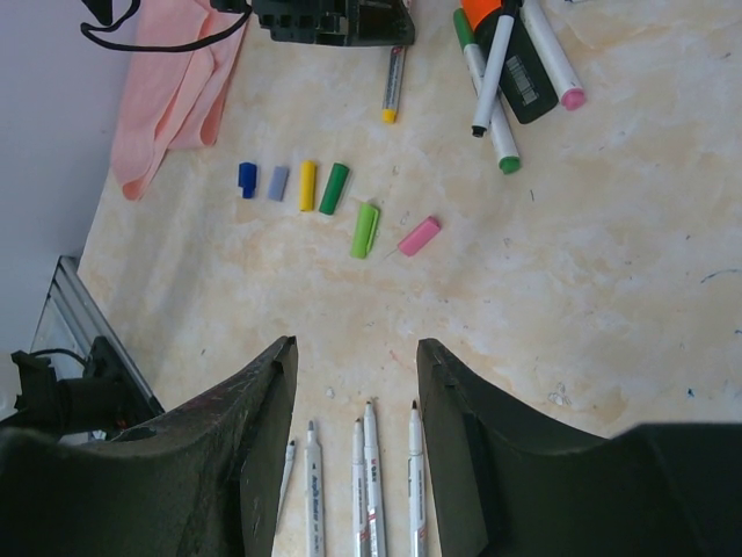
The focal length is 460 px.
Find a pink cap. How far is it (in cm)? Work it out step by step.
Location: (423, 232)
Edges: (403, 252), (436, 221)
Span in pixels = sqrt((436 - 403)^2 + (252 - 221)^2) = 45 px
True span: about 3.1 cm
Depth = focal length * true span / span in pixels = 460 * 3.1 / 45 = 31.7 cm
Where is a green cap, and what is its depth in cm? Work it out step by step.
Location: (336, 180)
Edges: (324, 213), (342, 164)
Span in pixels = sqrt((342 - 324)^2 + (213 - 164)^2) = 52 px
True span: about 4.1 cm
Depth = focal length * true span / span in pixels = 460 * 4.1 / 52 = 36.3 cm
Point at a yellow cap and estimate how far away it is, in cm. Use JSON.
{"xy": [387, 115], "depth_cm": 33.6}
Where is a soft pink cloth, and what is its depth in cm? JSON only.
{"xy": [171, 109], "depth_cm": 54.0}
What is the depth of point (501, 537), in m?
0.067
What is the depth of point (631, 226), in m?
0.240
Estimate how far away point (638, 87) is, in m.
0.244
